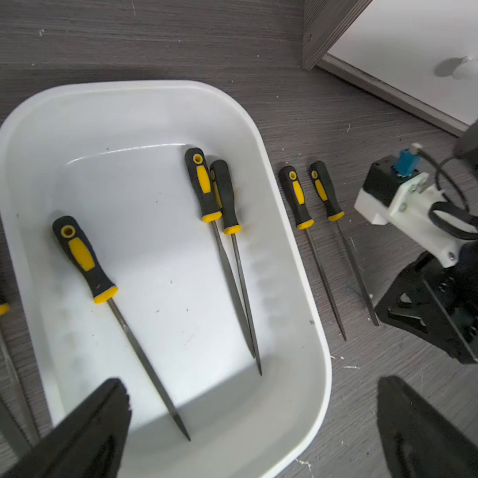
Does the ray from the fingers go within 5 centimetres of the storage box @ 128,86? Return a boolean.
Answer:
False
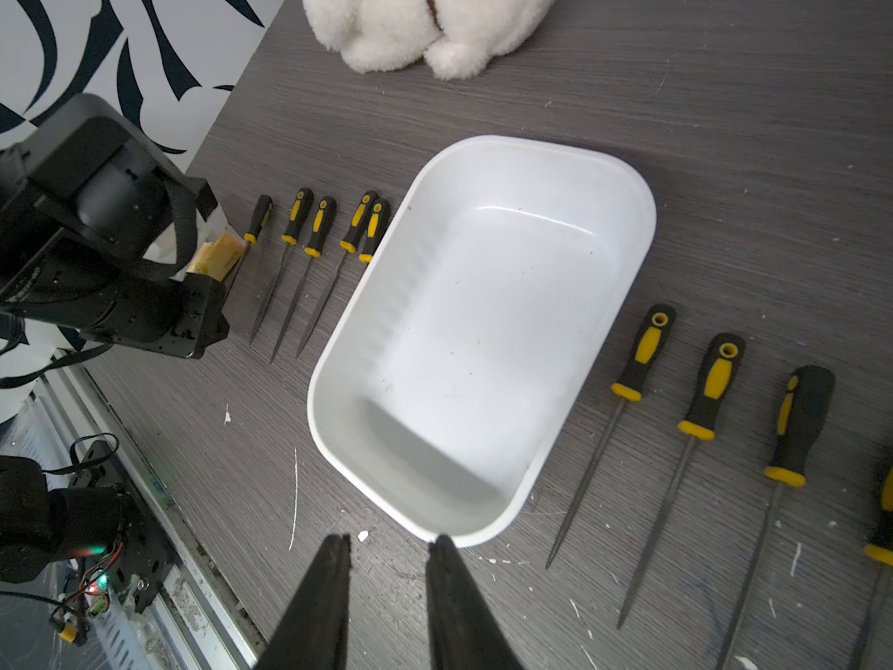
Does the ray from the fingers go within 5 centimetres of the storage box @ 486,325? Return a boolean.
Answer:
False
